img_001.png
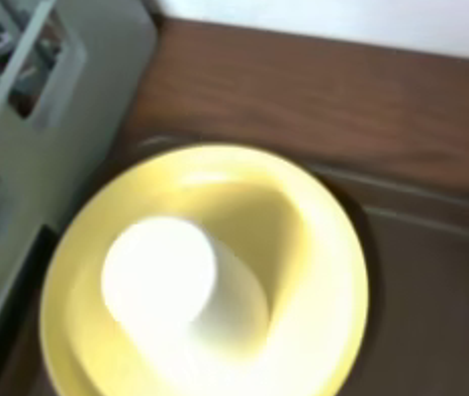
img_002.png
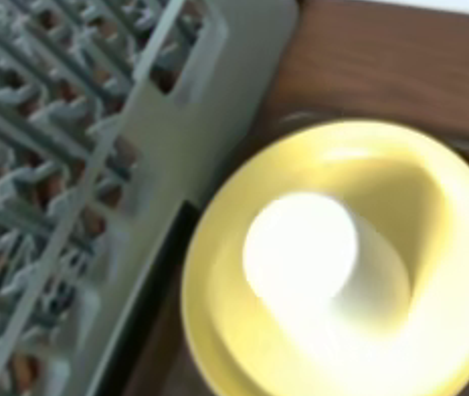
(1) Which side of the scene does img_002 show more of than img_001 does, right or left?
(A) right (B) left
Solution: B
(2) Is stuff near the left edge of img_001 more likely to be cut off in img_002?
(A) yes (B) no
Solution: B
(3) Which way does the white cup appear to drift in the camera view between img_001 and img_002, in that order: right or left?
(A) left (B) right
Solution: B
